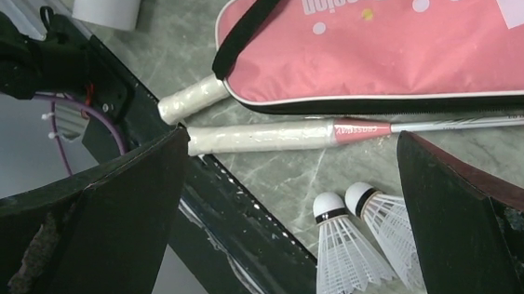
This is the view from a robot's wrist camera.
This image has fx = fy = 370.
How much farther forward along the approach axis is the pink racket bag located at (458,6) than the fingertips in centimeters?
Approx. 11.9cm.
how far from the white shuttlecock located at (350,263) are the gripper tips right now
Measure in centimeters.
Approximately 15.6cm.
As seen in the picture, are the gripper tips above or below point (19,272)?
The gripper tips appear above point (19,272) in the picture.
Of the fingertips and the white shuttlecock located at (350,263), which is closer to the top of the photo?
The fingertips are nearer the top of the photo than the white shuttlecock located at (350,263).
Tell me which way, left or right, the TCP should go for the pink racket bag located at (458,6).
I'd say right.
